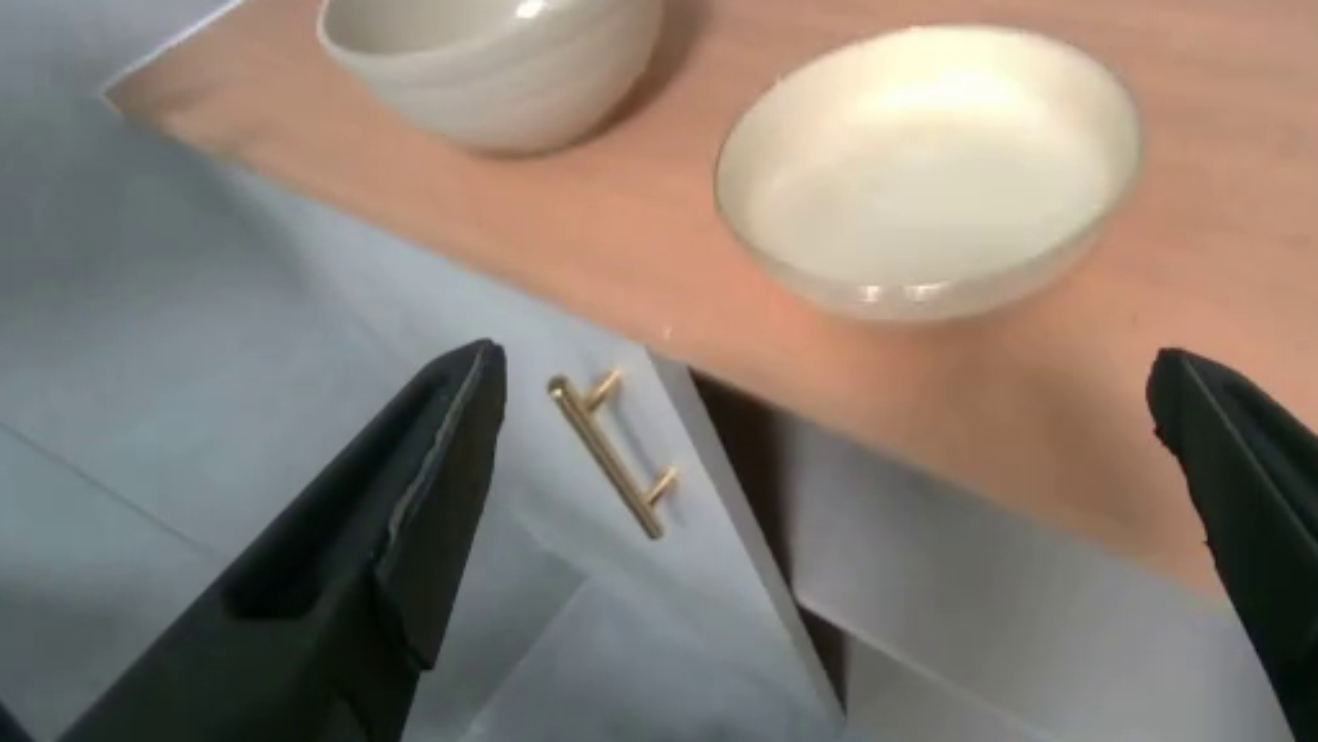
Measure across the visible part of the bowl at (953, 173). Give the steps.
True size ≈ 14.6 cm
Edge pixels: (716, 173), (1136, 173)
Size in the image = 1136 − 716 = 420 px
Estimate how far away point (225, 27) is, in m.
0.553
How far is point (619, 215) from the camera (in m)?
0.354
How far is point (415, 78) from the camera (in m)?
0.321
